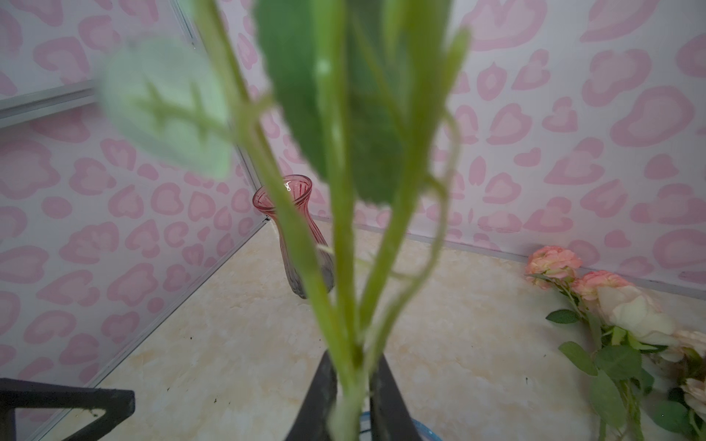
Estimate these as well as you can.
excess range of the spot at pixel (494, 252) relative to the spot at pixel (554, 260): 12 centimeters
straight-line distance the spot at pixel (554, 260) to the spot at pixel (494, 252): 12 centimeters
depth reading for the spot at pixel (522, 299): 42 centimeters
depth excess of the spot at pixel (431, 288) over the spot at pixel (505, 332): 8 centimeters
the spot at pixel (570, 421) depth estimate: 30 centimeters
measured depth of the spot at pixel (286, 283): 54 centimeters
the spot at pixel (570, 421) / the spot at pixel (505, 332) distance: 11 centimeters
